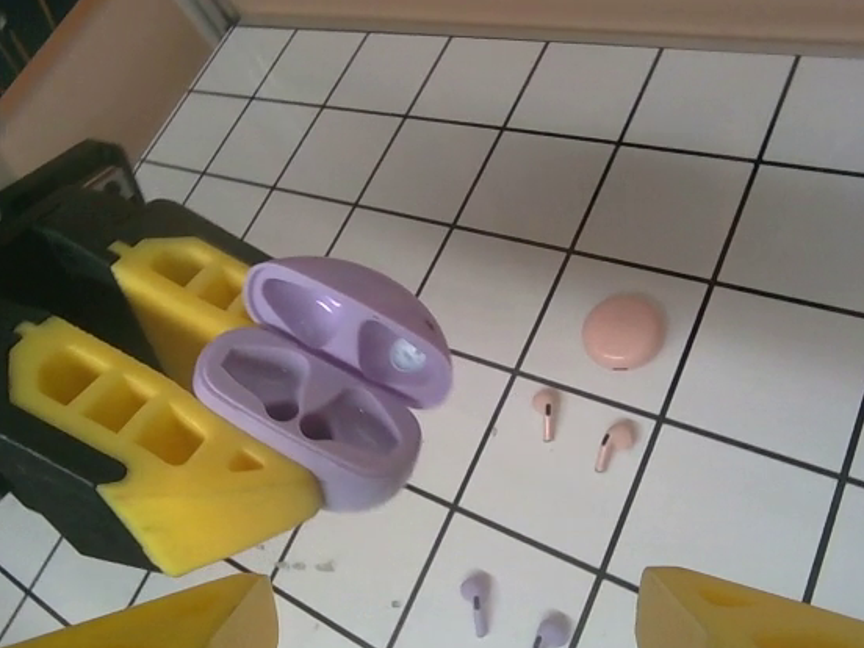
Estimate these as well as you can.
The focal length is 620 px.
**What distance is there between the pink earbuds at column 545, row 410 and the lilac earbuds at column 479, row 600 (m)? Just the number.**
0.12

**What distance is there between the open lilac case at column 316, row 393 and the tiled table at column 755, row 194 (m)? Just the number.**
0.40

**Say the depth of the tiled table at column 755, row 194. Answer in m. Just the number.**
0.42

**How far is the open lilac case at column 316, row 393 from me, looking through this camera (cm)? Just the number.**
13

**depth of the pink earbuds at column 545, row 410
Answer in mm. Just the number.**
401

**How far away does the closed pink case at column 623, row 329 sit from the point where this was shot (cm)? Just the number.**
39

